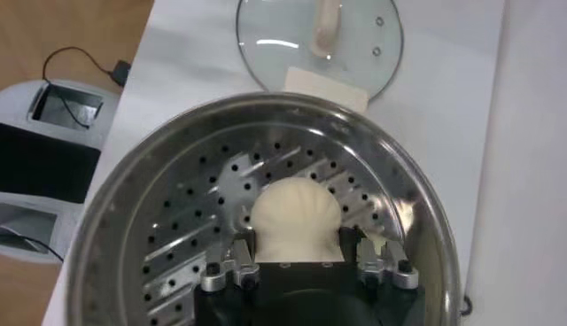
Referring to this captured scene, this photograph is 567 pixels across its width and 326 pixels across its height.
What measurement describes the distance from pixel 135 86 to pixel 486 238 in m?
0.610

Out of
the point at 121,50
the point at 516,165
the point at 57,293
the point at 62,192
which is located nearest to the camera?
the point at 57,293

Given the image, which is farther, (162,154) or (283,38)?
(283,38)

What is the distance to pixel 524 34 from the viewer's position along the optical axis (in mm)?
513

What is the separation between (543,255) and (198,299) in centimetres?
56.1

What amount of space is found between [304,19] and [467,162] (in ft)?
1.181

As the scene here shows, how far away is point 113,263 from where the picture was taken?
259 mm

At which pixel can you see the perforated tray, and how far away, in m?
(178, 230), 0.284 m

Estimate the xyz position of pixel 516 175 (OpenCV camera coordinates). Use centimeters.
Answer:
(38.1, 1.2, 47.8)

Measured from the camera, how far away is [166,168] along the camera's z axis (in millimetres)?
282

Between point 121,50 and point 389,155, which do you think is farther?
point 121,50

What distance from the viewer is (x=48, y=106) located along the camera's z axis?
37.31 inches

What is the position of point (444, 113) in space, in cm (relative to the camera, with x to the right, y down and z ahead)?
(26.6, -9.2, 48.7)

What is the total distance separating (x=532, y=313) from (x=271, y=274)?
51.4 cm

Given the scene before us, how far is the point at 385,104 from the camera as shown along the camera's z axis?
479 mm

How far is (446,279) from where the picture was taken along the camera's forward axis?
236 mm

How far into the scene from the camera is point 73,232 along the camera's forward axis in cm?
85.6

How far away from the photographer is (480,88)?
50.0 cm
